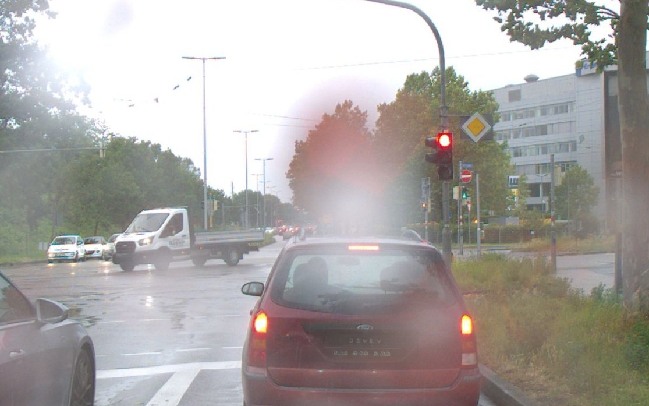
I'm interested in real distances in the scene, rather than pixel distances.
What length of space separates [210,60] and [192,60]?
3.19ft

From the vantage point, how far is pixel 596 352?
9.42m

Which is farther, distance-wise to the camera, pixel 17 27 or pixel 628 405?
pixel 17 27

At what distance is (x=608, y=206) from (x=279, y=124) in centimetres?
266

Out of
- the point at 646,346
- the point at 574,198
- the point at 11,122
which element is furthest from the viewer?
the point at 11,122

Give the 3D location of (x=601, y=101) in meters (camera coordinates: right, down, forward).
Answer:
(2.09, -0.73, 7.11)

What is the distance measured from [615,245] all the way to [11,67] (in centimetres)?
5814

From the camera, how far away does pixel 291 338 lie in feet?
20.0

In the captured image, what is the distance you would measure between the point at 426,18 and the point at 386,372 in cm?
1168

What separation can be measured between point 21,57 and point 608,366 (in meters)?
60.5

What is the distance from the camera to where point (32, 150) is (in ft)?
194

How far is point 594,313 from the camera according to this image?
37.8 feet

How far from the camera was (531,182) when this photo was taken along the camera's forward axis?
730cm

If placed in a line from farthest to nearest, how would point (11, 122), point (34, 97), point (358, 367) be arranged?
point (34, 97)
point (11, 122)
point (358, 367)

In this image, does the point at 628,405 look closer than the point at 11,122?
Yes

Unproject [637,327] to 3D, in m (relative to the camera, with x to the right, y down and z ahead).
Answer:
(3.46, 1.31, 10.35)

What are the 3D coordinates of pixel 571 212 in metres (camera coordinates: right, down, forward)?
(1.88, 0.07, 7.15)

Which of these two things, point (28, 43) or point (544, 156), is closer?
point (544, 156)

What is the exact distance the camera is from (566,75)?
7199mm

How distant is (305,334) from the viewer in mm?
6067

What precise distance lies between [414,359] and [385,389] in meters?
0.27

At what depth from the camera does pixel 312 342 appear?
6.05m

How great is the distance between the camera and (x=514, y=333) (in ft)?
33.2
